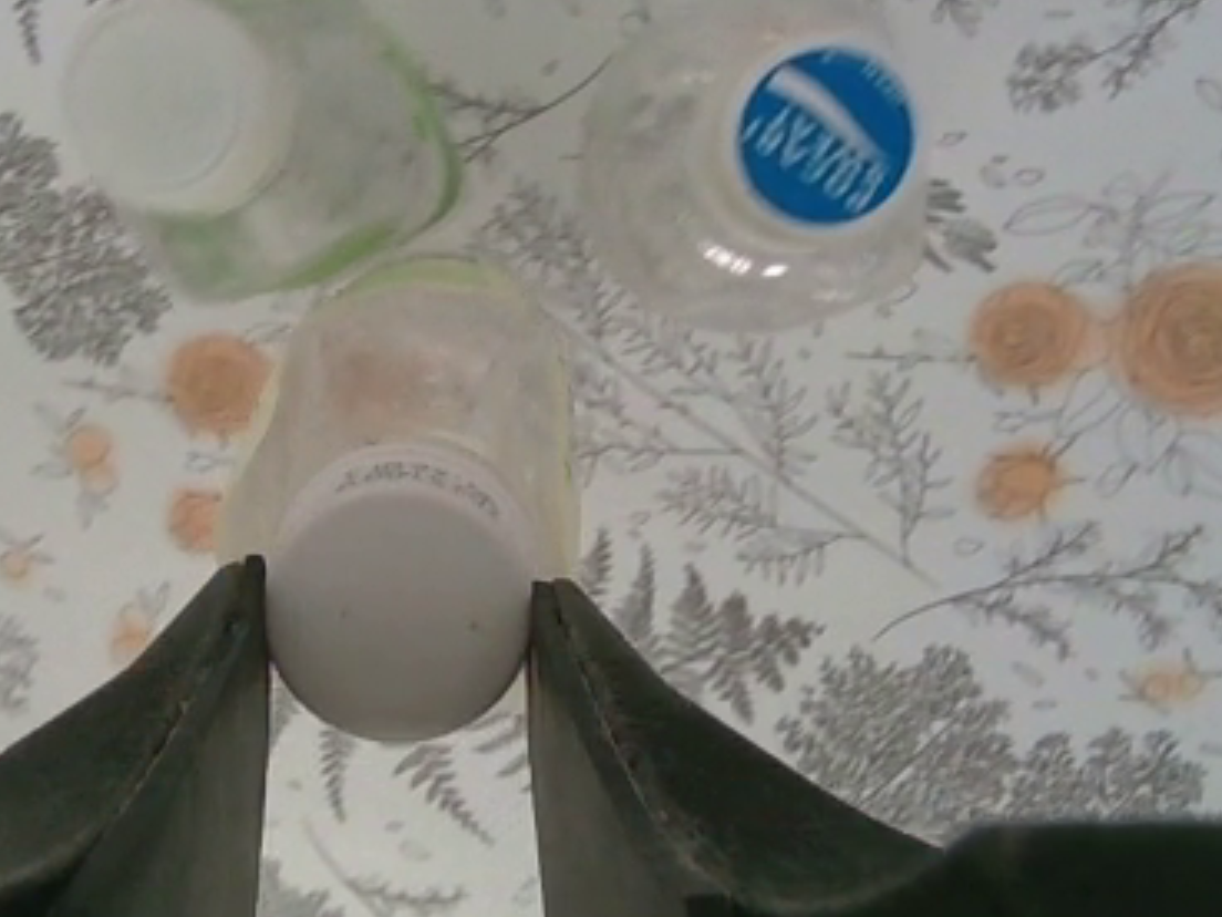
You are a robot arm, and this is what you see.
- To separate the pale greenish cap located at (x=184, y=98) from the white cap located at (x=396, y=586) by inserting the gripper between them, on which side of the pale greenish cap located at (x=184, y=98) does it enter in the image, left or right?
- right
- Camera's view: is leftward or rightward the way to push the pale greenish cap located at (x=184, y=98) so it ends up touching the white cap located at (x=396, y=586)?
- rightward
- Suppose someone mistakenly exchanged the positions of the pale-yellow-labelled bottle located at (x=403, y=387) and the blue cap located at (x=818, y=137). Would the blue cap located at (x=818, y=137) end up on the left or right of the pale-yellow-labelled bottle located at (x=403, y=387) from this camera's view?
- left
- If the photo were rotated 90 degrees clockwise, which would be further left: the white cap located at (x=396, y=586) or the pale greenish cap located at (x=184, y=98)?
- the white cap
